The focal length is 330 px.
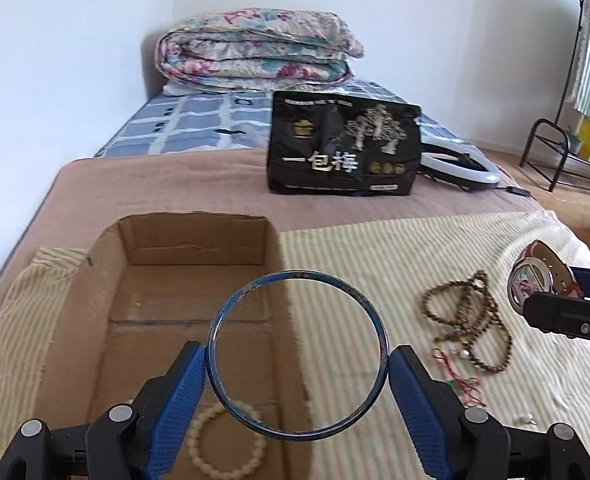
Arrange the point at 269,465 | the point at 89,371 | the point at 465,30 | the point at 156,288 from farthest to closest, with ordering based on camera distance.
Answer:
the point at 465,30 → the point at 156,288 → the point at 89,371 → the point at 269,465

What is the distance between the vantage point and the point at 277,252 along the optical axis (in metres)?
0.284

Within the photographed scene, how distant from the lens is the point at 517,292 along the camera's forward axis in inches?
5.91

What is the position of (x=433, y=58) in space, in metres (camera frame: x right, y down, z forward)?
(0.765, -1.027, 1.523)

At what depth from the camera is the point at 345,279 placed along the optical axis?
346mm

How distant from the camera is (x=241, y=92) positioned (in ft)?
3.509

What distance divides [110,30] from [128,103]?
260 mm

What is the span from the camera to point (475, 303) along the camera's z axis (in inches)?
12.97

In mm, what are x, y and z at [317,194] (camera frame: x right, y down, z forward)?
(34, -68, 492)

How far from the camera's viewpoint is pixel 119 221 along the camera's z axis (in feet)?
0.962

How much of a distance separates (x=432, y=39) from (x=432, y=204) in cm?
150.8

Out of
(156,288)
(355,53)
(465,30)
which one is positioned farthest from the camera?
(465,30)

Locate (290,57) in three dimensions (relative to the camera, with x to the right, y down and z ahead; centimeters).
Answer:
(-1.7, -65.9, 105.4)

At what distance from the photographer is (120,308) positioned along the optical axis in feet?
0.905

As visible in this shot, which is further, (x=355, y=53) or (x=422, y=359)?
(x=355, y=53)

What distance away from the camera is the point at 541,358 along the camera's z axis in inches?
10.59

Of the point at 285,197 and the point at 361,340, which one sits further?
the point at 285,197

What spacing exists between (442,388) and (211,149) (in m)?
0.619

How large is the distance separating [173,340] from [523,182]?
196.6cm

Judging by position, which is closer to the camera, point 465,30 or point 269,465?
point 269,465

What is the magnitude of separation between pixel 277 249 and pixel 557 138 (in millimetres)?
2348

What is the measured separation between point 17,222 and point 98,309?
27.8 centimetres

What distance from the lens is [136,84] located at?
902 mm
